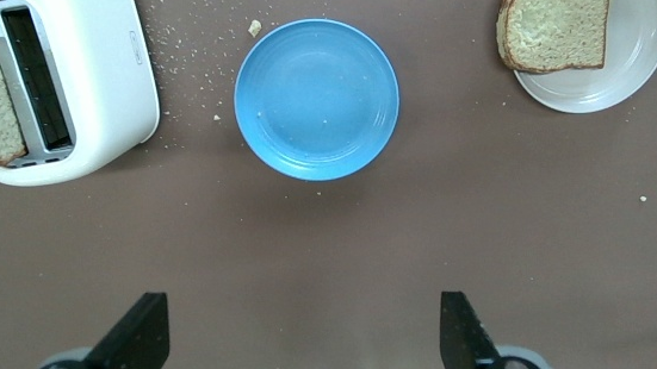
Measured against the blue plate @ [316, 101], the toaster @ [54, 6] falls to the left in the image.
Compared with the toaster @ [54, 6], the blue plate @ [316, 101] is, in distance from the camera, farther.
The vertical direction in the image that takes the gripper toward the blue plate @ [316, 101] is up.
